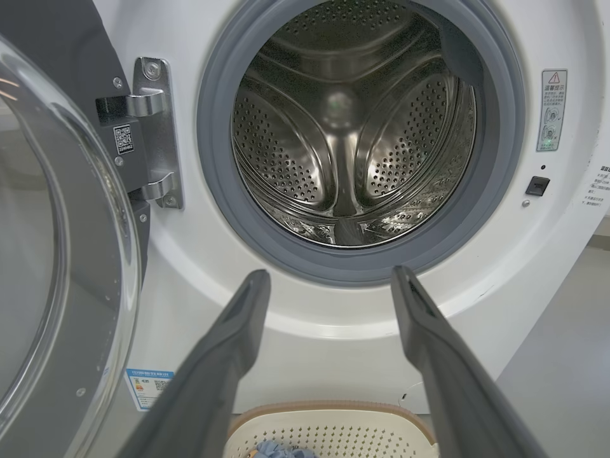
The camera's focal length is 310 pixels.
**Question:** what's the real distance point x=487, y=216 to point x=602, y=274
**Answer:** Approximately 103.3 centimeters.

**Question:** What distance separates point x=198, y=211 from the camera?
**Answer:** 32.9 centimeters, roughly.

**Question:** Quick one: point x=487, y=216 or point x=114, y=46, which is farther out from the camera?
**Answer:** Point x=487, y=216 is further.

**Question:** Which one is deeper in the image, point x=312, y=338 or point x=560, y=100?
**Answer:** Point x=312, y=338, I'd say.

